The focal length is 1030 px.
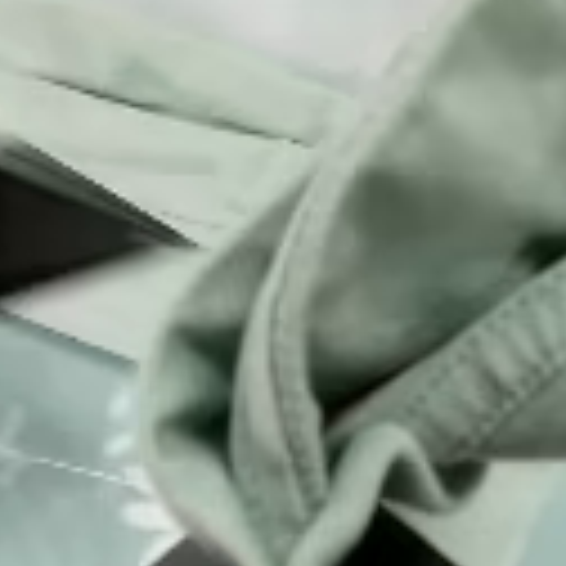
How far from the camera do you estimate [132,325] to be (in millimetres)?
520

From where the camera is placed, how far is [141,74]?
0.514 m

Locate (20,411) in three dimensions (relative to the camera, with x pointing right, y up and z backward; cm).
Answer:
(-14.2, -6.9, -55.5)

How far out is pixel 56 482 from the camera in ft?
1.791

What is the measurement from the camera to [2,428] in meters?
0.561

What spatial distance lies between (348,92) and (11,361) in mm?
235

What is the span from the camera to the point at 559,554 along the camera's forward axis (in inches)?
16.97

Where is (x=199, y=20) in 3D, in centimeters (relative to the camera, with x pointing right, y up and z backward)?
(-4.0, 12.7, -50.1)

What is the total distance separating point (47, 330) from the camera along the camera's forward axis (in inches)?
21.48

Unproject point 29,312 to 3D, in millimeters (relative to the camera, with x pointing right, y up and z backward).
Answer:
(-136, -16, -551)

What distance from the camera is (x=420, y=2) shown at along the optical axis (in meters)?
0.455

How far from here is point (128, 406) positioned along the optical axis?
0.524 meters

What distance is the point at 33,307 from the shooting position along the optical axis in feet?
1.800

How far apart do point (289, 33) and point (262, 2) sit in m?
0.021
